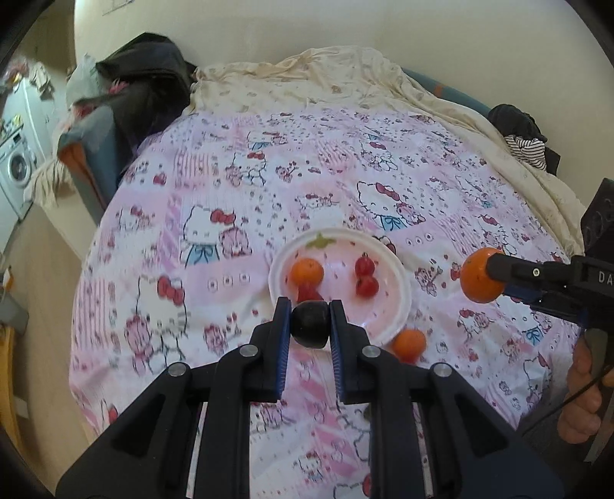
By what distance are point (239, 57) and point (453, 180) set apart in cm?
141.2

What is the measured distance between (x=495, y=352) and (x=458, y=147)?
74.4 cm

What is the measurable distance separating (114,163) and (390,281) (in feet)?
1.97

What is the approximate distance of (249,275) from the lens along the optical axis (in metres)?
0.31

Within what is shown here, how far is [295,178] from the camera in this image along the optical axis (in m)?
0.48

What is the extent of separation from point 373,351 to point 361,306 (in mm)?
252

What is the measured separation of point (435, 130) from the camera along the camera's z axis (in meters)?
0.77

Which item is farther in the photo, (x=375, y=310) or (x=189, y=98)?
(x=189, y=98)

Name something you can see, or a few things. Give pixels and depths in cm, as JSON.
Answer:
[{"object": "bed", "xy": [215, 214], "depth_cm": 37.8}, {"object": "plate", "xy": [398, 302], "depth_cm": 31.0}, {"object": "dark plum", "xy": [310, 323], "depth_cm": 10.7}]

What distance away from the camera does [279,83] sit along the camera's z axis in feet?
3.35

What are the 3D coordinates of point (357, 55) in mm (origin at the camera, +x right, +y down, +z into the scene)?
(308, -1200, 1105)

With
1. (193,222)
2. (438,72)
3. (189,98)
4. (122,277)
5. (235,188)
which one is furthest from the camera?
(438,72)

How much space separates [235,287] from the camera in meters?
0.30

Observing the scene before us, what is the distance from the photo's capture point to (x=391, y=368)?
0.07 meters

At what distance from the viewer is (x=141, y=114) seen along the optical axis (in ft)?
1.76

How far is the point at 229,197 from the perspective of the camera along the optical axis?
0.41 metres

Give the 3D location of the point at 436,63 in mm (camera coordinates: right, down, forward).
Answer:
(741, -1060, 904)
